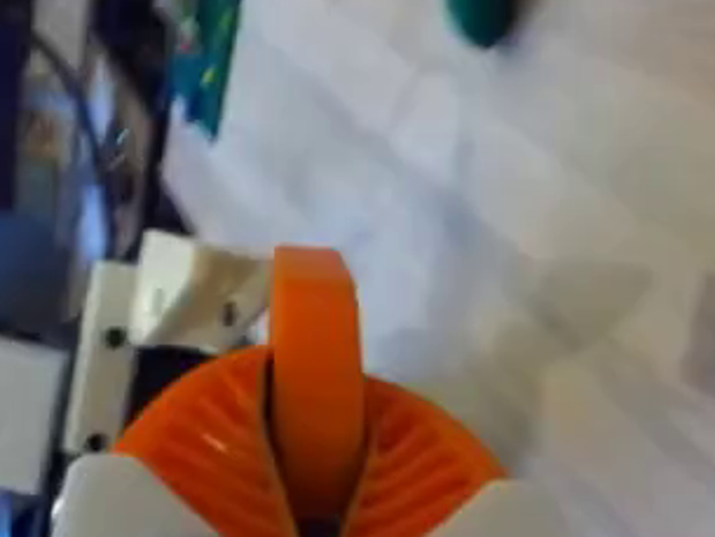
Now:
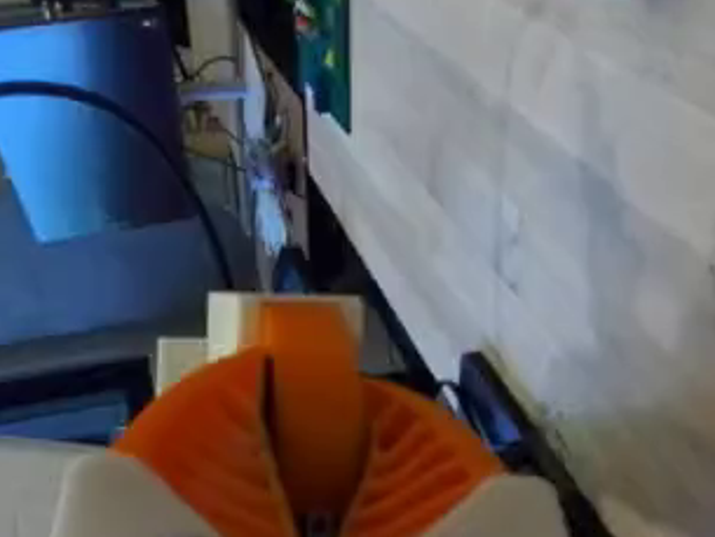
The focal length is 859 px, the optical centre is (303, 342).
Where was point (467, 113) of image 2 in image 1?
[338, 134]
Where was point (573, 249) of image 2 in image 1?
[417, 249]
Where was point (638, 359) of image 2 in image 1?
[459, 337]
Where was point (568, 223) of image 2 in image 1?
[416, 229]
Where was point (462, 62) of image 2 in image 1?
[341, 91]
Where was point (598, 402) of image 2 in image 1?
[420, 374]
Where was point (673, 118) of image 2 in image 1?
[513, 150]
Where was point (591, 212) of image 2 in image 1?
[437, 219]
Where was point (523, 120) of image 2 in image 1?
[389, 143]
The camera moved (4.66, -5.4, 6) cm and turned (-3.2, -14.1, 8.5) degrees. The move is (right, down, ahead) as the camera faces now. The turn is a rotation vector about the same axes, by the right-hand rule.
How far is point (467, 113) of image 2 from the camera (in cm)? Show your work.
In image 1: (338, 134)
Lens distortion: small
With the camera's turn undone = (338, 134) rotated by (3.2, 14.1, -8.5) degrees = (521, 54)
Parallax in y = 54 - 113 = -59 px
Pixels from centre = 54 - 342 = -288 px
Depth = (focal length * move down - pixels from centre * move ahead) / parallax = (859 * (-5.4) - (-288) * 6) / (-59) = (-4638.6 - (-1728)) / (-59) = -2910.6 / (-59) = 49.3 cm
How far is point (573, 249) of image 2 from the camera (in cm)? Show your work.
In image 1: (417, 249)
Lens distortion: small
With the camera's turn undone = (417, 249) rotated by (3.2, 14.1, -8.5) degrees = (625, 159)
Parallax in y = 159 - 249 = -90 px
Pixels from centre = 159 - 342 = -183 px
Depth = (focal length * move down - pixels from centre * move ahead) / parallax = (859 * (-5.4) - (-183) * 6) / (-90) = (-4638.6 - (-1098)) / (-90) = -3540.6 / (-90) = 39.3 cm
